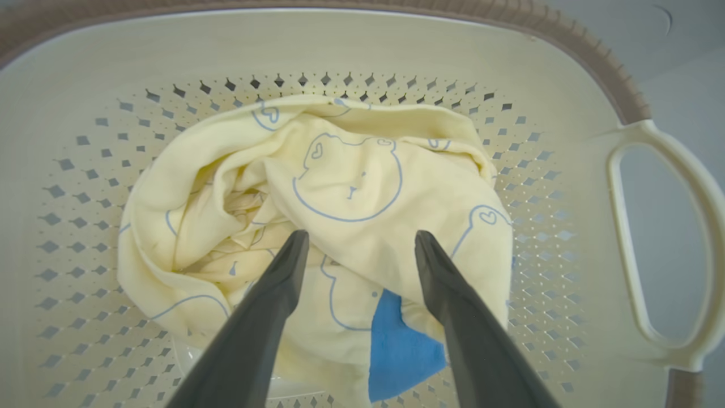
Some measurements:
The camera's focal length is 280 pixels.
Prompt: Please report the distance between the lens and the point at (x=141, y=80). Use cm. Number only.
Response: 11

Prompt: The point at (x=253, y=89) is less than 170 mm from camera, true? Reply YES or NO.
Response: YES

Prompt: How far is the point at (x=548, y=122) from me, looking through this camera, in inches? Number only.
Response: 6

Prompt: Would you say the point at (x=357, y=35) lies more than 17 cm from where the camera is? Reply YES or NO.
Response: NO

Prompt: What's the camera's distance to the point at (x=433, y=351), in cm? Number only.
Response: 14

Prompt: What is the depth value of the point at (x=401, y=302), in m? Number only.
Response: 0.14

